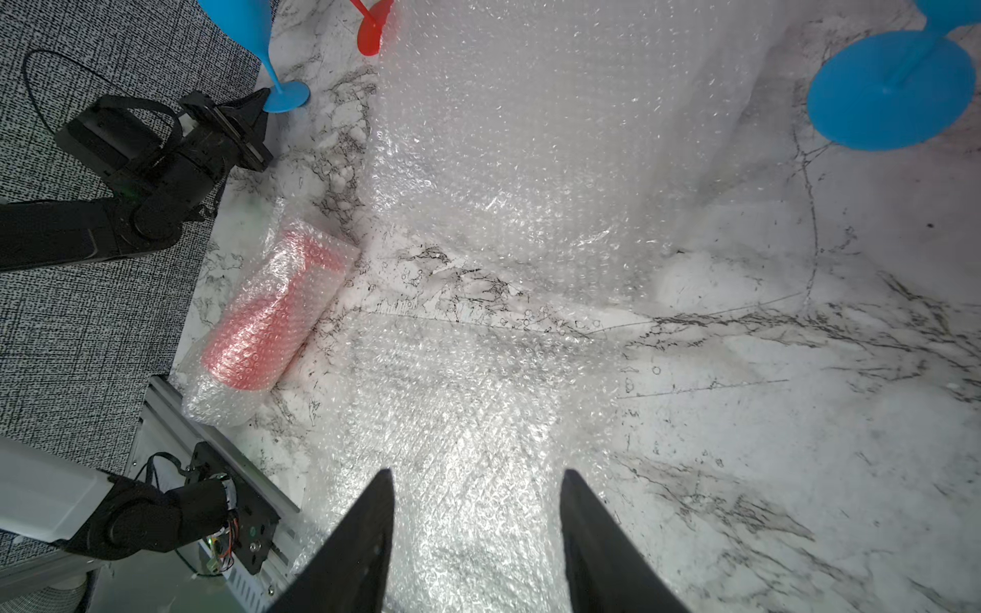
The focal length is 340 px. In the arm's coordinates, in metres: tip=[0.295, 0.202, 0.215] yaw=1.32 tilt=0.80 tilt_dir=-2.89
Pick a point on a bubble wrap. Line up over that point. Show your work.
Bubble wrap: at (240, 358)
Going straight down, the gripper lands at: (594, 420)
Offset right in the image ≈ -0.372 m
Offset up in the image ≈ 0.049 m
Image right, in the arm's axes = (cos(yaw), sin(yaw)) = (cos(1.32), sin(1.32)) = (0.248, 0.969)
Image up, in the arm's axes = (-sin(yaw), cos(yaw)) = (-0.969, 0.248)
Move = offset right × image right + offset up × image up = -0.372 × (0.248, 0.969) + 0.049 × (-0.969, 0.248) = (-0.140, -0.348) m
Target = tip + move = (0.295, 0.202) + (-0.140, -0.348) = (0.155, -0.146) m
Length of the move = √((-0.140)² + (-0.348)²) = 0.375 m
Already lined up (within 0.02 m)? 0.375 ≥ 0.02, so no
